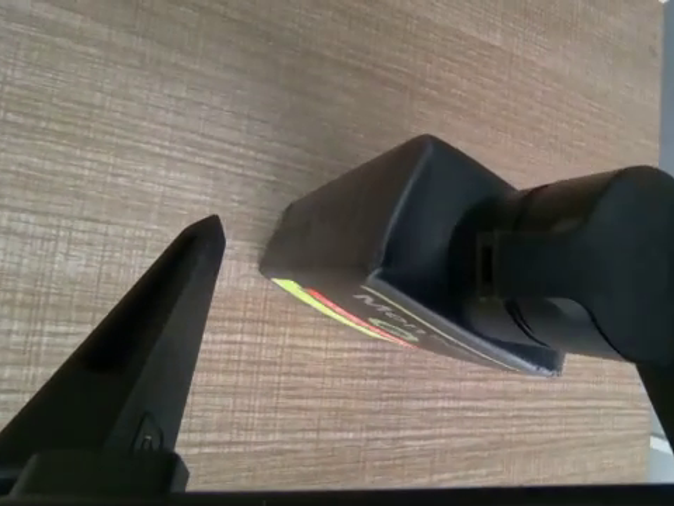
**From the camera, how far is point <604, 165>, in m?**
That's 0.243 m.

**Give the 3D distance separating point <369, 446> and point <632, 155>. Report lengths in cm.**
About 22.0 cm.

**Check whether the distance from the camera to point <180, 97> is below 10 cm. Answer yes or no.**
no

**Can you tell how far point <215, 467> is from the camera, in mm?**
Its depth is about 160 mm.

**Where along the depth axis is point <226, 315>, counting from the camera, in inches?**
It's roughly 6.4 in from the lens.

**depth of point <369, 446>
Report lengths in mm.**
Its depth is about 182 mm.

